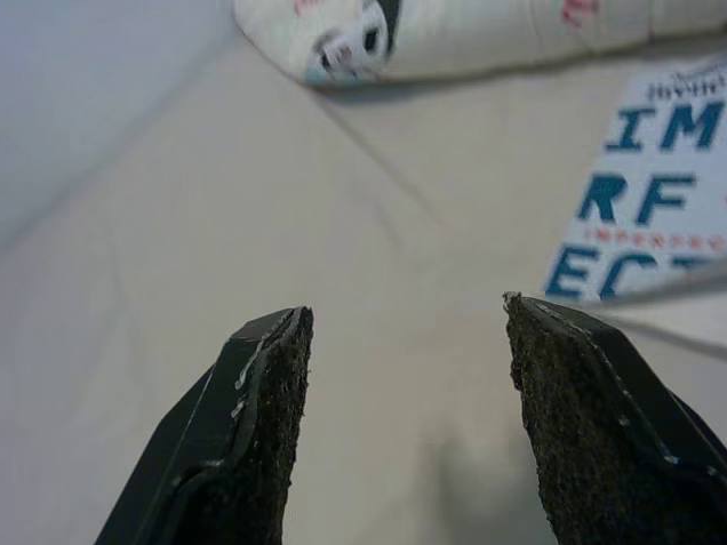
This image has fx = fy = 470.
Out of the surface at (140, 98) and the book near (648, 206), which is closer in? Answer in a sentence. Of the book near (648, 206) and the surface at (140, 98), the one nearer the lens is the book near (648, 206).
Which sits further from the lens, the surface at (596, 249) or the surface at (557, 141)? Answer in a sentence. Comparing the surface at (596, 249) and the surface at (557, 141), the more distant object is the surface at (557, 141).
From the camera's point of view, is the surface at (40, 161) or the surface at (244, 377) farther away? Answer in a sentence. In this photo, of the surface at (244, 377) and the surface at (40, 161), the more distant one is the surface at (40, 161).
